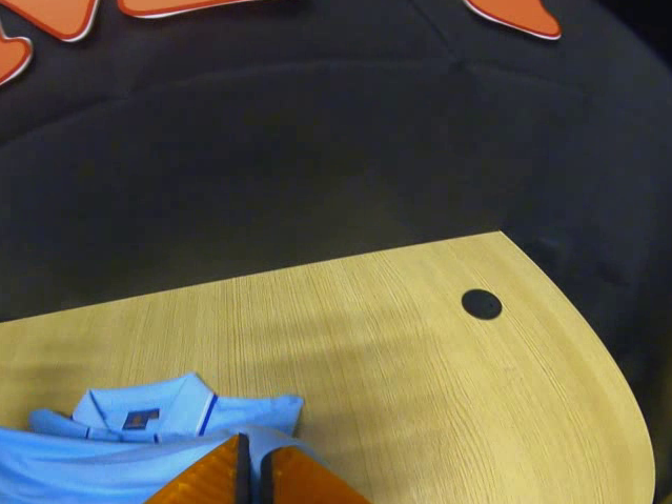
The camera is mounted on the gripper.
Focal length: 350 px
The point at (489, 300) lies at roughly 14.7 inches from the camera.
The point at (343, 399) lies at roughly 10.8 inches from the camera.
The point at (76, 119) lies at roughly 8.5 inches from the camera.
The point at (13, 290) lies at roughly 12.3 inches from the camera.
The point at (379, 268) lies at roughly 17.0 inches from the camera.
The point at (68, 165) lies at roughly 9.6 inches from the camera.
